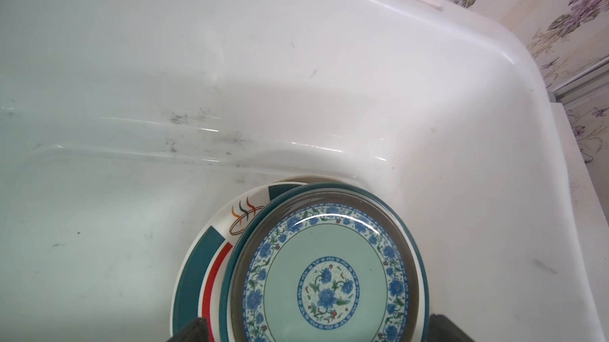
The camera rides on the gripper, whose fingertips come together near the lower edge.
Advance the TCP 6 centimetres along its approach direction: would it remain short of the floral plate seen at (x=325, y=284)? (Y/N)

Y

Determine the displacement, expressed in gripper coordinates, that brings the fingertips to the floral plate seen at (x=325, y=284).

right 0.4 centimetres / down 5.8 centimetres / forward 7.8 centimetres

